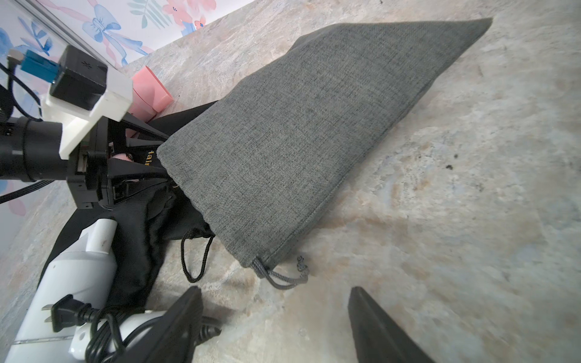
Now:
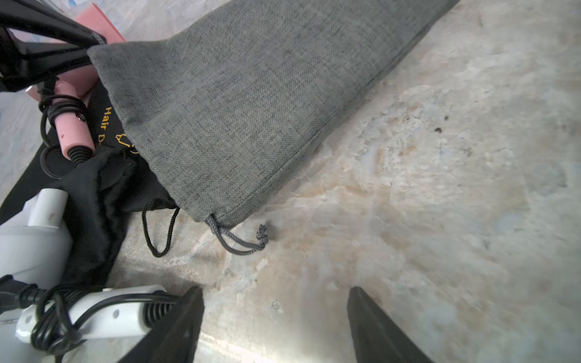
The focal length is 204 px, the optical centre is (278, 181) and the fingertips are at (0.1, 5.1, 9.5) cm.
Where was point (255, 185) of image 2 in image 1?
[293, 227]
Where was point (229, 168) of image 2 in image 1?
[270, 214]
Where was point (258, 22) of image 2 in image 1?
[282, 84]
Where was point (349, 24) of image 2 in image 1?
[360, 88]
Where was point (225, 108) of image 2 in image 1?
[263, 164]
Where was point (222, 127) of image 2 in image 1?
[263, 181]
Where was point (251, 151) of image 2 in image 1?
[288, 198]
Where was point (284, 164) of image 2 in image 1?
[317, 207]
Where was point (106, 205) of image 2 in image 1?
[150, 234]
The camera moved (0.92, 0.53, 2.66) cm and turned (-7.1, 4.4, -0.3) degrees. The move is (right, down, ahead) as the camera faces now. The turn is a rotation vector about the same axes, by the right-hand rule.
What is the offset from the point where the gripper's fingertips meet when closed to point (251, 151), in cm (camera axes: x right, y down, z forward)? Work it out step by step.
Same point in image 1: (288, 198)
Lens distortion: small, but non-square pixels can throw off triangulation
Estimated depth ~ 14.5 cm
Right of the camera = (x - centre x) * depth / focal length = (251 - 278) * 14.5 / 204 = -1.9 cm
Down from the camera = (y - centre y) * depth / focal length = (151 - 181) * 14.5 / 204 = -2.1 cm
Offset = (right, down, depth) - fingertips = (-1.9, -2.1, 14.5) - (0.1, 5.1, 9.5) = (-2.0, -7.2, 5.0) cm
Would the fingertips close on that exact spot? no
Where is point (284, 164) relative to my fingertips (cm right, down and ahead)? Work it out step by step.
Same point in image 1: (317, 207)
Lens distortion: small, but non-square pixels can throw off triangulation
Estimated depth ~ 14.7 cm
Right of the camera = (x - centre x) * depth / focal length = (284 - 278) * 14.7 / 204 = 0.4 cm
Down from the camera = (y - centre y) * depth / focal length = (164 - 181) * 14.7 / 204 = -1.2 cm
Offset = (right, down, depth) - fingertips = (0.4, -1.2, 14.7) - (0.1, 5.1, 9.5) = (0.3, -6.3, 5.2) cm
Would the fingertips close on that exact spot? no
